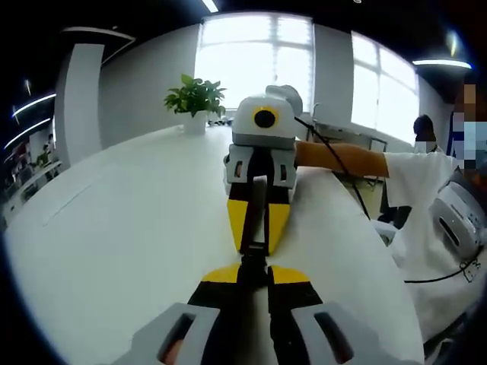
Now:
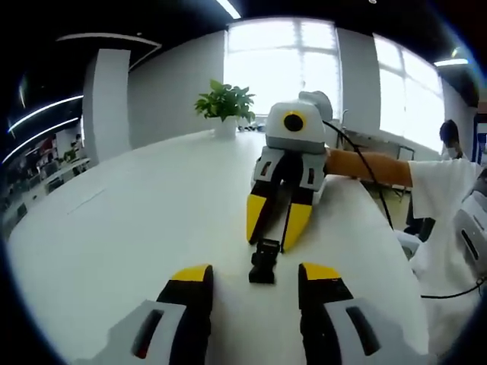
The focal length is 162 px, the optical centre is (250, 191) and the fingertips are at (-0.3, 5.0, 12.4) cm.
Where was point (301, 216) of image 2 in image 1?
[280, 216]
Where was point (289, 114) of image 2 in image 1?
[260, 110]
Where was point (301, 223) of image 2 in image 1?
[281, 224]
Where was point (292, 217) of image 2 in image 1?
[272, 219]
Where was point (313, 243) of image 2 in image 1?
[293, 244]
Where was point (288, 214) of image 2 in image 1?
[267, 215]
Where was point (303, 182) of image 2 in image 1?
[277, 180]
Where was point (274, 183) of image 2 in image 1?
[249, 184]
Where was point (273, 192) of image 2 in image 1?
[249, 194]
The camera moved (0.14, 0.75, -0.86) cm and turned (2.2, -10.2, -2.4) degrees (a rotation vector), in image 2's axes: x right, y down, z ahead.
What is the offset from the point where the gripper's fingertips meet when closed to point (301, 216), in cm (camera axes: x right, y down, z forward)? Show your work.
Same point in image 1: (280, 216)
Lens distortion: too large to triangulate
Estimated depth ~ 15.2 cm
Right of the camera ~ 5.0 cm
Down from the camera ~ 2.4 cm
From the fingertips = (right, down, depth) - fingertips = (5.0, 2.4, 15.2) - (-0.3, 5.0, 12.4) = (5.3, -2.6, 2.8) cm
Is that point where the fingertips would close? no
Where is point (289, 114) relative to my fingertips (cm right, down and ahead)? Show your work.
Same point in image 1: (260, 110)
Lens distortion: small
With the camera's turn undone = (260, 110) rotated by (-2.2, 10.2, 2.4) degrees = (292, 117)
Parallax in x = 292 - 289 = 3 px, too small to triangulate
Estimated depth ~ 16.3 cm
Right of the camera ~ 4.4 cm
Down from the camera ~ -8.7 cm
From the fingertips = (right, down, depth) - fingertips = (4.4, -8.7, 16.3) - (-0.3, 5.0, 12.4) = (4.7, -13.7, 3.9) cm
Is that point where the fingertips would close? no
